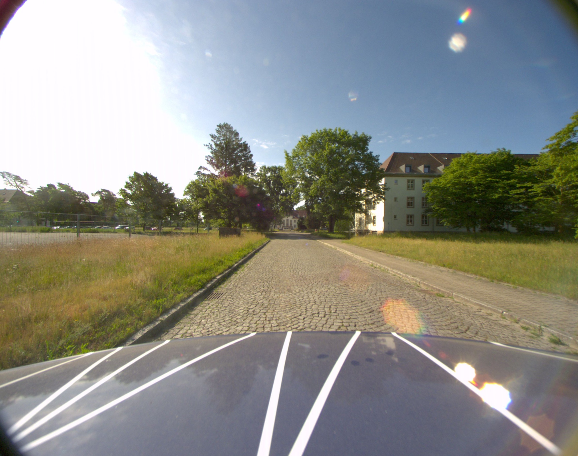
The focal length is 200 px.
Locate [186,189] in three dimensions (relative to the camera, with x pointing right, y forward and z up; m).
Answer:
(-19.54, 38.36, 7.73)

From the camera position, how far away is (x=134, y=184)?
1447 inches

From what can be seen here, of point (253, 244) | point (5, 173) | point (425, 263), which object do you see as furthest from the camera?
point (5, 173)

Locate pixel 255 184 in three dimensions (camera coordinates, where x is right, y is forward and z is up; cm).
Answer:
(-635, 3701, 837)

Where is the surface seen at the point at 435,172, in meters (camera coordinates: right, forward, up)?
(28.90, 40.31, 11.38)

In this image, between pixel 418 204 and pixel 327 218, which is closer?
pixel 327 218

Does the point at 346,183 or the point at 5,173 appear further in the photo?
the point at 5,173

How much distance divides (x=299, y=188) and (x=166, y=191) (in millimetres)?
23746

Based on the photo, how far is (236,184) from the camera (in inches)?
1388

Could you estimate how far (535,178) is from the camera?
86.8ft

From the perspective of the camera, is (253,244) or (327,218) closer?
(253,244)

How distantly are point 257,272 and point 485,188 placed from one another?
4073 centimetres

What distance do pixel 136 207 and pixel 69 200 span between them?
65.8 meters

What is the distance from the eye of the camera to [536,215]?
24.4 m

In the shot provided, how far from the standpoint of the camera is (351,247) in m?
17.0

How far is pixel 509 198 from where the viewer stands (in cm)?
2739

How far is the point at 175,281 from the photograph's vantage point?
5.09 meters

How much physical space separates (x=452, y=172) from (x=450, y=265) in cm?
3292

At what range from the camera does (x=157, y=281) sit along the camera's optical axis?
5.04 meters

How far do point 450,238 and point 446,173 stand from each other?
50.8 ft

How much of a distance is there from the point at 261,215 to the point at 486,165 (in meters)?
34.6

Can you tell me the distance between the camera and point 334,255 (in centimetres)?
1286

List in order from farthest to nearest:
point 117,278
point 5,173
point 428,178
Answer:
1. point 5,173
2. point 428,178
3. point 117,278
